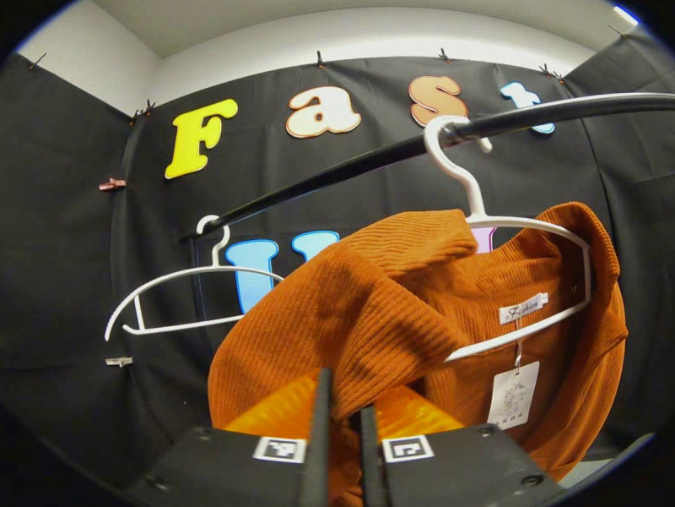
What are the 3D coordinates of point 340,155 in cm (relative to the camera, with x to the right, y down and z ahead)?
(0.9, -34.9, 79.2)

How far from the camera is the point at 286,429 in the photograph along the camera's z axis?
0.256ft

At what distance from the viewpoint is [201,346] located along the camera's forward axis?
0.75 metres

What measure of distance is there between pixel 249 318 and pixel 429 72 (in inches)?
46.87

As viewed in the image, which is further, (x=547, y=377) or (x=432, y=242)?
(x=547, y=377)

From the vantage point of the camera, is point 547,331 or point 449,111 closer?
point 547,331

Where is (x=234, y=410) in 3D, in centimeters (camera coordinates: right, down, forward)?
(-6.3, 10.9, 13.0)

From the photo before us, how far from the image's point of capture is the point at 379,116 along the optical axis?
0.80m

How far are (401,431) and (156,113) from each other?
135.8 cm

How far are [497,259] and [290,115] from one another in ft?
2.85

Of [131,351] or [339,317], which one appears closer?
[339,317]

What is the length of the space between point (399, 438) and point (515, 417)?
229 mm

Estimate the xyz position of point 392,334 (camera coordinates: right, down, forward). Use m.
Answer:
(0.024, 0.039, 0.110)

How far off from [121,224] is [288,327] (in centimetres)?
97.8

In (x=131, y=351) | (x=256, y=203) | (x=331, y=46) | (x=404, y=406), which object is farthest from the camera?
(x=331, y=46)

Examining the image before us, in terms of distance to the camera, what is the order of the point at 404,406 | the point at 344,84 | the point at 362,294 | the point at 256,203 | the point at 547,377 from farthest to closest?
1. the point at 344,84
2. the point at 256,203
3. the point at 547,377
4. the point at 362,294
5. the point at 404,406

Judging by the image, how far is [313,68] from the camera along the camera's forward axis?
0.85 metres

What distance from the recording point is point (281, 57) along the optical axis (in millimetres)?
1005

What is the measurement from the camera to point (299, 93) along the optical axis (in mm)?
831

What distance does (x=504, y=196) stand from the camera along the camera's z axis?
0.71 m

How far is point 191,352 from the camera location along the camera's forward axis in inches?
29.16

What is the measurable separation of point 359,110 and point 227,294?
2.657 ft

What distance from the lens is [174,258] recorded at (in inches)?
29.90
